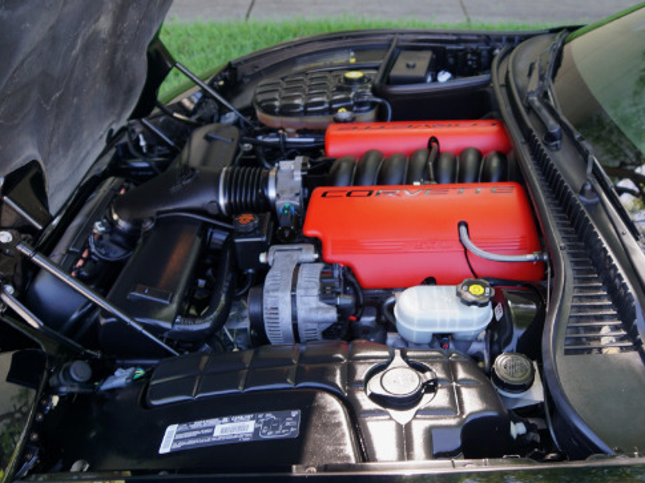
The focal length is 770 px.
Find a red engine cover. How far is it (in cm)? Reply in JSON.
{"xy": [422, 230], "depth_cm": 169.5}
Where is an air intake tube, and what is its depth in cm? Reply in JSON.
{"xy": [212, 185], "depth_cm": 184.4}
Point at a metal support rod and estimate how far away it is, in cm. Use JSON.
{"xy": [87, 293], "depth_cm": 154.8}
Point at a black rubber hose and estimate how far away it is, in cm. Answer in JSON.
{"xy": [213, 309], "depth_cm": 166.0}
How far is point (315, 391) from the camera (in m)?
1.406
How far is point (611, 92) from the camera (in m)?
1.816
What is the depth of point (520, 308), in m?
1.553
